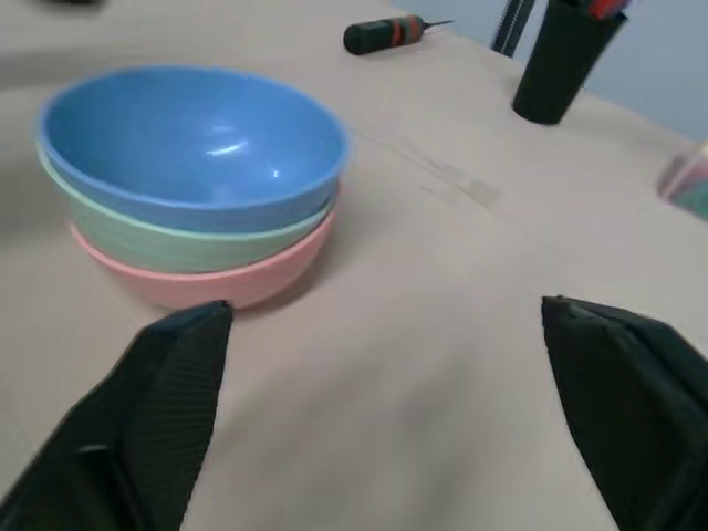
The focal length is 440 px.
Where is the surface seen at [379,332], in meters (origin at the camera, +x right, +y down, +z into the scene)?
(0.019, 0.039, 0.254)

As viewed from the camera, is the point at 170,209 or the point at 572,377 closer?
the point at 572,377

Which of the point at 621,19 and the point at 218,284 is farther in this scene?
the point at 621,19

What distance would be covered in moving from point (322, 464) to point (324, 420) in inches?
0.80

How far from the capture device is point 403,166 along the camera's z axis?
389 millimetres

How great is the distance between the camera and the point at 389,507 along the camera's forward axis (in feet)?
0.611

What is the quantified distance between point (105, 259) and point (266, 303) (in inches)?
3.43

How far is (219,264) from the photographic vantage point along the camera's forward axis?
0.631 feet

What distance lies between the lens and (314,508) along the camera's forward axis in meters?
0.181

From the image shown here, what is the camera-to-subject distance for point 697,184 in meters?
0.403

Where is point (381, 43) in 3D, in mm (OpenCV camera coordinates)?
(41, -278, 544)

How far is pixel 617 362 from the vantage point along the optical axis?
0.069 meters

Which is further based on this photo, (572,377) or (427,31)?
(427,31)

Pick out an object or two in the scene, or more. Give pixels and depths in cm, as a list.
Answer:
- pink bowl [196, 279]: 19.3 cm
- green bowl [166, 236]: 17.7 cm

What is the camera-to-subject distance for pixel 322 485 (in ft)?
0.619

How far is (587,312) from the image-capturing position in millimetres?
82

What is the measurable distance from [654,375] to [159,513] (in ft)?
0.250

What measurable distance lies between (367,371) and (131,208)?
0.139 m
